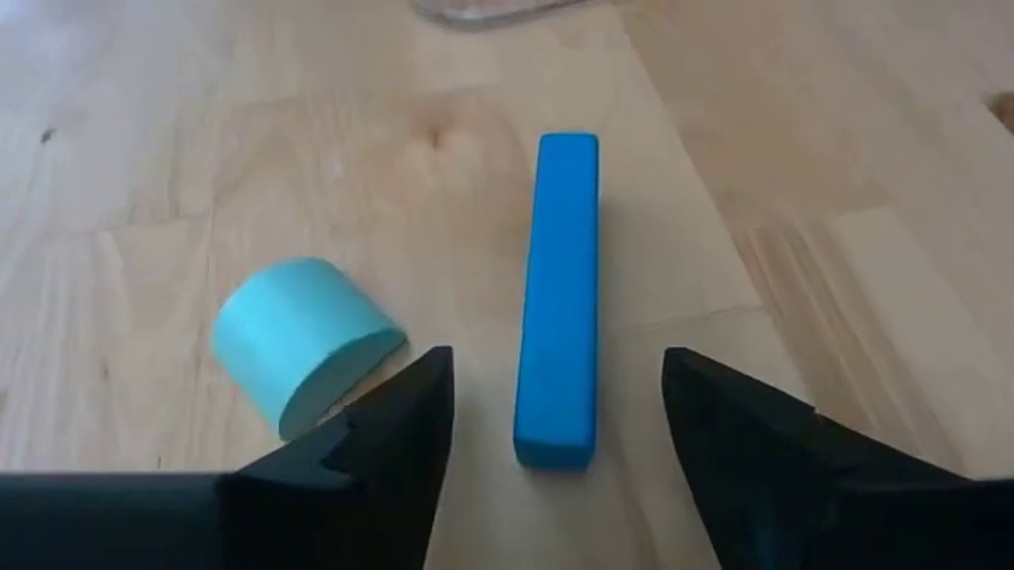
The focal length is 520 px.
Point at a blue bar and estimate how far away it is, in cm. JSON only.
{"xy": [561, 296], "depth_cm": 10.4}
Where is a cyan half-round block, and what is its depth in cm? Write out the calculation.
Pixel: (301, 342)
Endpoints: (245, 280), (348, 392)
Size in pixels = sqrt((348 - 245)^2 + (392 - 280)^2) = 152 px
Real size: about 3.4 cm
Distance from the camera = focal length * real size / size in pixels = 520 * 3.4 / 152 = 11.6 cm
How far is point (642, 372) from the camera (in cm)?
12.0
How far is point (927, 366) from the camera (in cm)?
11.7
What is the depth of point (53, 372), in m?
0.127
